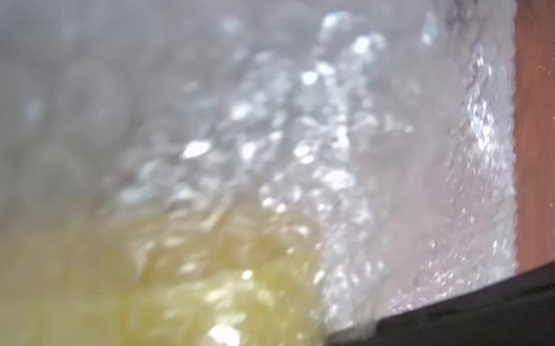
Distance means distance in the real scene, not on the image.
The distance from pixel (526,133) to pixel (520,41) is 5.1 centimeters.
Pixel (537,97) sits 25.4 centimeters from the camera.
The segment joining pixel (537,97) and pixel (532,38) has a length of 3.3 centimeters.
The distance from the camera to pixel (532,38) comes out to 24.9 centimeters.
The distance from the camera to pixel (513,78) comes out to 23.5 centimeters.
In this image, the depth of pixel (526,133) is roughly 24.9 centimeters.
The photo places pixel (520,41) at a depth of 24.2 centimeters.
